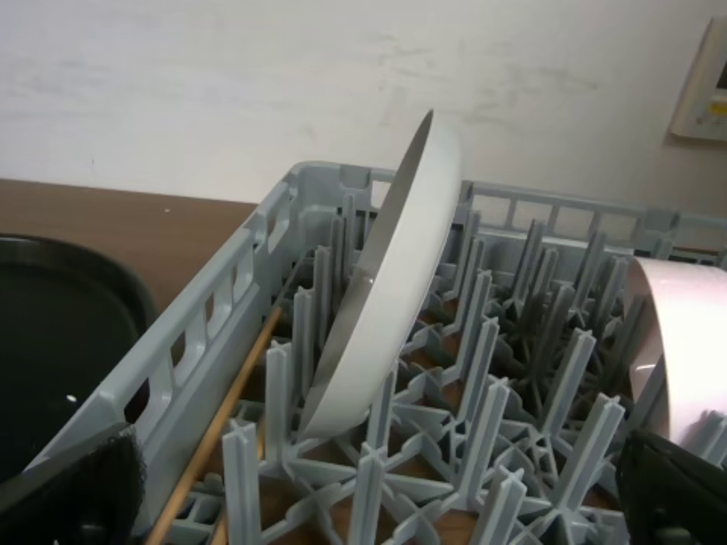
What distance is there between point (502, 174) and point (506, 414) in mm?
349

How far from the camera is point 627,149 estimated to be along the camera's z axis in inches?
22.59

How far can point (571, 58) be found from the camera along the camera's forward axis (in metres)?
0.531

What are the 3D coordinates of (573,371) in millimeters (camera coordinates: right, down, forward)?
(123, 58, 285)

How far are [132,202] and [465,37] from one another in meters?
0.429

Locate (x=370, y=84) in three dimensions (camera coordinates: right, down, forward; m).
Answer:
(0.008, -0.212, 0.553)

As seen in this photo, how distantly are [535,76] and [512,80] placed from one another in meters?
0.025

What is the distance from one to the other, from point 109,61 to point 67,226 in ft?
0.627

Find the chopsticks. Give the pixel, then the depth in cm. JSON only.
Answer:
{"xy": [209, 435], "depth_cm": 27.6}

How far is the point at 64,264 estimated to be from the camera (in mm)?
444

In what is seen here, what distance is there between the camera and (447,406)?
1.058 ft

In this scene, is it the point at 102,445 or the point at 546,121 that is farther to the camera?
the point at 546,121

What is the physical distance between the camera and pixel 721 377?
232 mm

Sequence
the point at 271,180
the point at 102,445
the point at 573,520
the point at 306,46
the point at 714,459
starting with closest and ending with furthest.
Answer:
the point at 102,445, the point at 714,459, the point at 573,520, the point at 306,46, the point at 271,180

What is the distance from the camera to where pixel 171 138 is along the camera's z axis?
59.0 cm

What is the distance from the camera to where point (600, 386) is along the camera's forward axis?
35.2 centimetres

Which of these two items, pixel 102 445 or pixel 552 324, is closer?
pixel 102 445

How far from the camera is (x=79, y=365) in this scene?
0.346 metres
